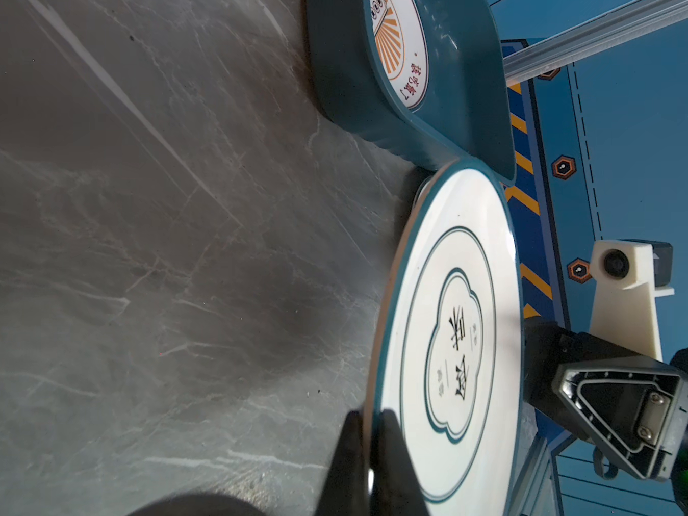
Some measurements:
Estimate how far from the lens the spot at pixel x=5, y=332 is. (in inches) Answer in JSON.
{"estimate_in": 5.4}

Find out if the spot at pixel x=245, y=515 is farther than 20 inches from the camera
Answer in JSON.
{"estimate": false}

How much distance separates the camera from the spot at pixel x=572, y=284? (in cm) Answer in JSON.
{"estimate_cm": 65.9}

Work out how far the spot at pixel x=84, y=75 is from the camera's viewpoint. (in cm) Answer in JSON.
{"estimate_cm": 15.9}

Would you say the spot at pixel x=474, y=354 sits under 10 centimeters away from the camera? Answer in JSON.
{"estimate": false}

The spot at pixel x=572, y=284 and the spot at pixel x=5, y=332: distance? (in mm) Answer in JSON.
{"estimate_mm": 784}

